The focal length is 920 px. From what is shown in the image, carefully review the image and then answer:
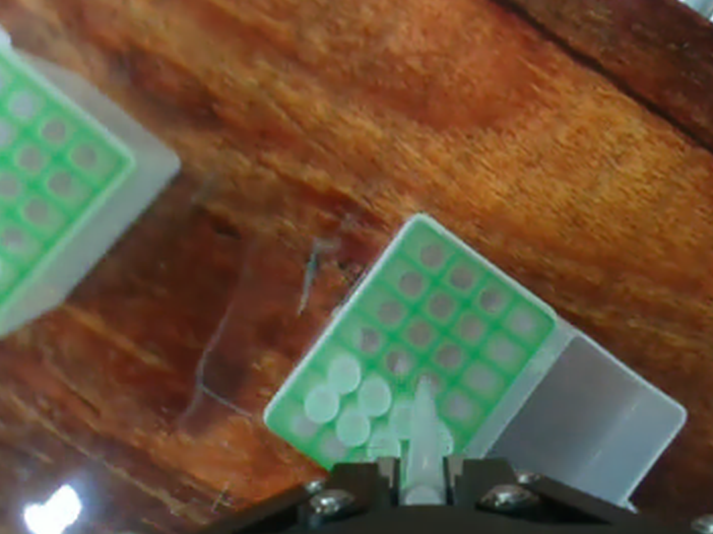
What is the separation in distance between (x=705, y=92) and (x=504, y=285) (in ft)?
0.718

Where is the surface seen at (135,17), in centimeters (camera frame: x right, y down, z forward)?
(-13.0, -14.8, 55.1)

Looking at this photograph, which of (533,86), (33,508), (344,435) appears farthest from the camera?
(33,508)

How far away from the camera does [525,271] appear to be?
560mm

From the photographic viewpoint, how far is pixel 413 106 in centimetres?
55.2

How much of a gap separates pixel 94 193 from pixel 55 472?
8.89 inches

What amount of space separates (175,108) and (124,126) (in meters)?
0.039

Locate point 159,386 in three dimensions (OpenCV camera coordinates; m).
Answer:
(-0.119, 0.072, 0.574)

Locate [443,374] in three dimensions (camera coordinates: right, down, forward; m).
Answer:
(0.041, 0.051, 0.434)

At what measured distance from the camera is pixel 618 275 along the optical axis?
0.558 m

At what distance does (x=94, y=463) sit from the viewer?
22.85 inches

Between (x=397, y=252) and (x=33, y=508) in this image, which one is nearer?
(x=397, y=252)

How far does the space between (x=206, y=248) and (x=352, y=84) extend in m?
0.133

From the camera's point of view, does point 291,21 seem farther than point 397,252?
Yes

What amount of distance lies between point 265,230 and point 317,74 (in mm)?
100

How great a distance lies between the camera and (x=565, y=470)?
51.1 cm

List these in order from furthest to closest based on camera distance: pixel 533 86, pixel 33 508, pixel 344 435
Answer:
1. pixel 33 508
2. pixel 533 86
3. pixel 344 435

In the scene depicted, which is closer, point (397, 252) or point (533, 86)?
point (397, 252)

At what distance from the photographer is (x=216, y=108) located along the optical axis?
55.6 cm

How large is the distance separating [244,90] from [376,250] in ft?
0.410

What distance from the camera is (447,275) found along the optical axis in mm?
430

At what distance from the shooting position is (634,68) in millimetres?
545

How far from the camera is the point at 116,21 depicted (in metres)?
0.552
